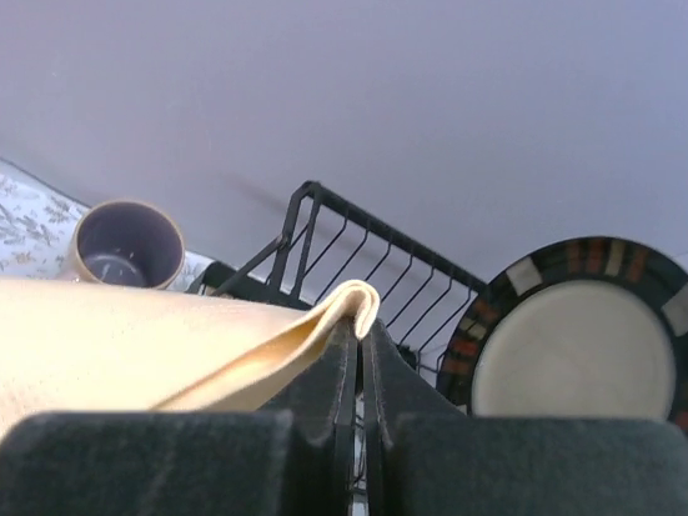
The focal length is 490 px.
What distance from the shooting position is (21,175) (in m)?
0.503

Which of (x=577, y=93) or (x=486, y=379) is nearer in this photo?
(x=577, y=93)

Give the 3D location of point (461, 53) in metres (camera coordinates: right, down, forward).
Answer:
(0.084, -0.146, 0.348)

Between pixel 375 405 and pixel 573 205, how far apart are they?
42.4cm

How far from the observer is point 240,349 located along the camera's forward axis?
0.485ft

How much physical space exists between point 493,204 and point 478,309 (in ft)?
0.330

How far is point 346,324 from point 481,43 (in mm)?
282

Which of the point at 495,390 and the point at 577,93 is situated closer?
the point at 577,93

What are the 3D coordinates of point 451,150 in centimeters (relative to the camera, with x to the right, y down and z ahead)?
(9.2, -9.2, 41.8)

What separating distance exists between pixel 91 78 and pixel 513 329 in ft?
1.350

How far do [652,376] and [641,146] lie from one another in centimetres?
18.8

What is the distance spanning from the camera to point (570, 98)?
361 mm

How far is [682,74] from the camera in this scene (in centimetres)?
33.1

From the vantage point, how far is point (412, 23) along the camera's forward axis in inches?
13.26

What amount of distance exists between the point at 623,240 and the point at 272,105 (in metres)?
0.294

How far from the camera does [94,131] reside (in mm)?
462

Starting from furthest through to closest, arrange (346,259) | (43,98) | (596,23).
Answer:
(346,259)
(43,98)
(596,23)

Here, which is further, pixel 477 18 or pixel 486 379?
pixel 486 379

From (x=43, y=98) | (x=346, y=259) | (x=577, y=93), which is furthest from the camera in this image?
(x=346, y=259)

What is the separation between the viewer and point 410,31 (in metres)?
0.342

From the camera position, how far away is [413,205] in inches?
18.82

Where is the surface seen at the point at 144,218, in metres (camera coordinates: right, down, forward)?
(-0.174, -0.035, 0.437)

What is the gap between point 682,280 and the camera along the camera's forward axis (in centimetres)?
29.9
